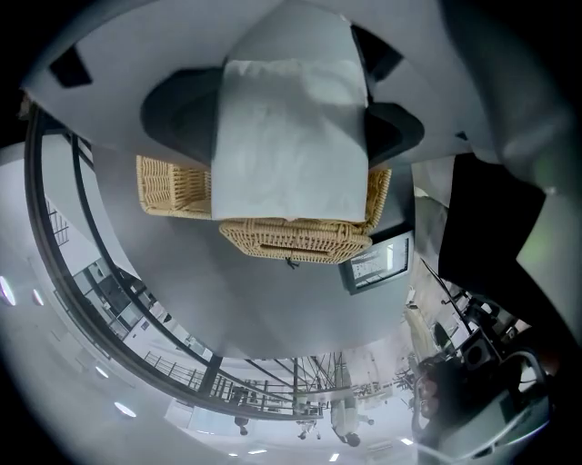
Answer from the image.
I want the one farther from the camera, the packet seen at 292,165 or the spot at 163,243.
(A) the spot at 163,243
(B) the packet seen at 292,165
A
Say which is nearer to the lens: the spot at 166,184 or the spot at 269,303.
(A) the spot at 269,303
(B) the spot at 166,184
B
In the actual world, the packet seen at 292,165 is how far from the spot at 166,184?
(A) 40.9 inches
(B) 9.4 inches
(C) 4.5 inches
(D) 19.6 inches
B
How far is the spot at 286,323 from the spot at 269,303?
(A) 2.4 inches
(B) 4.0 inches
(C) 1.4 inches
B
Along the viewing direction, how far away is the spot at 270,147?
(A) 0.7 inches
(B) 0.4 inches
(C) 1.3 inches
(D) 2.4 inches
D
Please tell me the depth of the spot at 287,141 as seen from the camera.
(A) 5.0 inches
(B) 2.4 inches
B
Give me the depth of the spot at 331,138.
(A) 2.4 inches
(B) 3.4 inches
A
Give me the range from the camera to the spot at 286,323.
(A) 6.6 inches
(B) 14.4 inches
B
